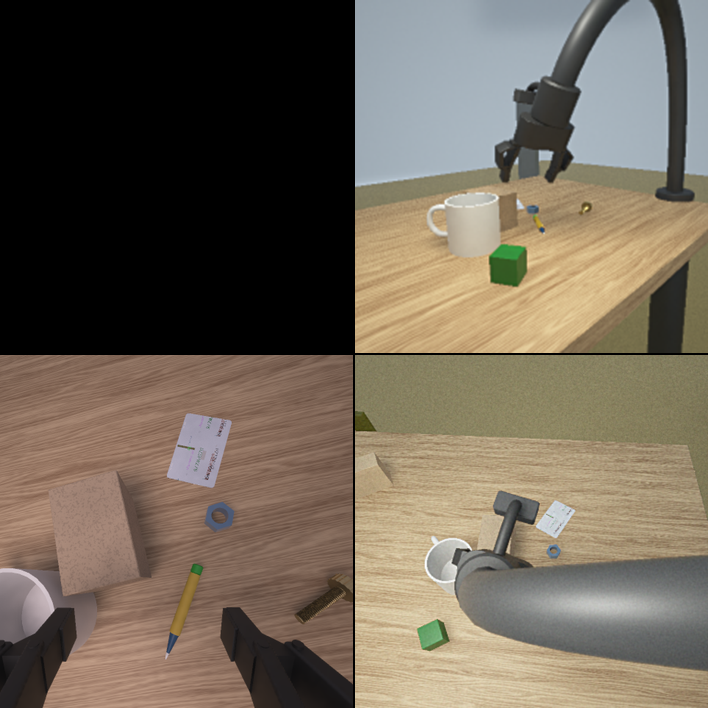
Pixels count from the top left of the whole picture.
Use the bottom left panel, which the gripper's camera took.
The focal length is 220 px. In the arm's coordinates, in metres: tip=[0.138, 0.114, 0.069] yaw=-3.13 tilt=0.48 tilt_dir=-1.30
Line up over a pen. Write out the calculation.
Pen: at (183, 606)
Going straight down, the gripper lands at: (161, 604)
Error right in the picture: about 0.022 m
Error up in the picture: about 0.000 m
Picture right, in the arm's axes = (cos(yaw), sin(yaw)) = (cos(-3.13), sin(-3.13)) = (-1.000, -0.012)
Picture up, in the arm's axes = (-sin(yaw), cos(yaw)) = (0.012, -1.000)
Move = error right * picture right + error up * picture up = 0.022 * (-1.000, -0.012) + 0.000 * (0.012, -1.000) = (-0.022, 0.000) m
New position = tip + move = (0.138, 0.114) + (-0.022, 0.000) = (0.116, 0.114) m
Length of the move = sqrt((-0.022)^2 + 0.000^2) = 0.022 m
Lined up to begin with (within 0.02 m)? 0.022 >= 0.02, so no
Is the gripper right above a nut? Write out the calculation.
Nut: at (223, 510)
Going straight down, the gripper lands at: (161, 604)
Error right in the picture: about 0.065 m
Error up in the picture: about 0.094 m
Picture right, in the arm's axes = (cos(yaw), sin(yaw)) = (cos(-3.13), sin(-3.13)) = (-1.000, -0.012)
Picture up, in the arm's axes = (-sin(yaw), cos(yaw)) = (0.012, -1.000)
Move = error right * picture right + error up * picture up = 0.065 * (-1.000, -0.012) + 0.094 * (0.012, -1.000) = (-0.064, -0.095) m
New position = tip + move = (0.138, 0.114) + (-0.064, -0.095) = (0.074, 0.019) m
Length of the move = sqrt((-0.064)^2 + (-0.095)^2) = 0.115 m
Lined up (within 0.02 m)? 0.115 >= 0.02, so no
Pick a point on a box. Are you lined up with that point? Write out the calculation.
Box: at (97, 535)
Going straight down, the gripper lands at: (161, 604)
Error right in the picture: about -0.044 m
Error up in the picture: about 0.059 m
Picture right, in the arm's axes = (cos(yaw), sin(yaw)) = (cos(-3.13), sin(-3.13)) = (-1.000, -0.012)
Picture up, in the arm's axes = (-sin(yaw), cos(yaw)) = (0.012, -1.000)
Move = error right * picture right + error up * picture up = -0.044 * (-1.000, -0.012) + 0.059 * (0.012, -1.000) = (0.045, -0.058) m
New position = tip + move = (0.138, 0.114) + (0.045, -0.058) = (0.183, 0.056) m
Length of the move = sqrt(0.045^2 + (-0.058)^2) = 0.073 m
Lined up (within 0.02 m)? 0.073 >= 0.02, so no
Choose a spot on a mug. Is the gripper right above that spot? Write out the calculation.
Mug: at (9, 610)
Going straight down, the gripper lands at: (161, 604)
Error right in the picture: about -0.149 m
Error up in the picture: about -0.005 m
Picture right, in the arm's axes = (cos(yaw), sin(yaw)) = (cos(-3.13), sin(-3.13)) = (-1.000, -0.012)
Picture up, in the arm's axes = (-sin(yaw), cos(yaw)) = (0.012, -1.000)
Move = error right * picture right + error up * picture up = -0.149 * (-1.000, -0.012) + (-0.005) * (0.012, -1.000) = (0.149, 0.007) m
New position = tip + move = (0.138, 0.114) + (0.149, 0.007) = (0.287, 0.121) m
Length of the move = sqrt(0.149^2 + 0.007^2) = 0.149 m
Lined up (within 0.02 m)? 0.149 >= 0.02, so no
